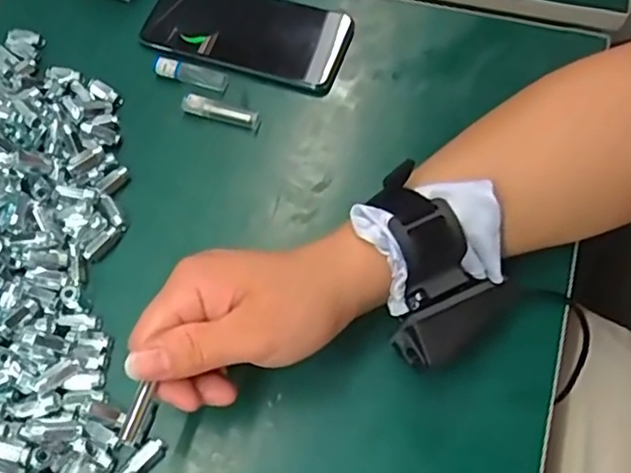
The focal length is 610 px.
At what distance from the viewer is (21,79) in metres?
0.43

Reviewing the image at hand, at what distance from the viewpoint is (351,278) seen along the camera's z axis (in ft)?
1.04

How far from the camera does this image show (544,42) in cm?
46.6

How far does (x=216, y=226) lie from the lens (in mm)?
407

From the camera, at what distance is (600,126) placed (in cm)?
37.2

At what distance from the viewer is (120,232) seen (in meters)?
0.40

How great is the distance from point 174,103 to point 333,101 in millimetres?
116

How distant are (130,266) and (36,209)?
0.07 m

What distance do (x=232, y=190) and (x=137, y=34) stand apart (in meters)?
0.17

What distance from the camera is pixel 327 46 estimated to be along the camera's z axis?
0.45m

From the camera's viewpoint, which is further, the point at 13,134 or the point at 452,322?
the point at 13,134

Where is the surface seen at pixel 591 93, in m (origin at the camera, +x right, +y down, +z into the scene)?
(0.157, -0.083, 0.376)

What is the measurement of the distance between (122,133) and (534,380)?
12.28 inches

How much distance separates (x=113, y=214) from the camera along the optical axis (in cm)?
39.9

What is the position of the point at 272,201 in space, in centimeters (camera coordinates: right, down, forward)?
(-3.0, -2.4, 41.4)

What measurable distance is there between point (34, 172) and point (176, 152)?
97mm

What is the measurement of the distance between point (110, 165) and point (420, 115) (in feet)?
0.72

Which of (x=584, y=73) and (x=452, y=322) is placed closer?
(x=452, y=322)

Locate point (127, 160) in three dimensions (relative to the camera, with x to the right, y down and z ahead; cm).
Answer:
(-13.5, -5.5, 42.6)

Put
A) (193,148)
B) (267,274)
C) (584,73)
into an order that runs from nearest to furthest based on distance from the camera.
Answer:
1. (267,274)
2. (584,73)
3. (193,148)

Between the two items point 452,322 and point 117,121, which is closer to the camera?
point 452,322

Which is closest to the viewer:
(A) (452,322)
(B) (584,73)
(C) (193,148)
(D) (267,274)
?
(D) (267,274)

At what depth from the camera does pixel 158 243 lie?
0.40 meters
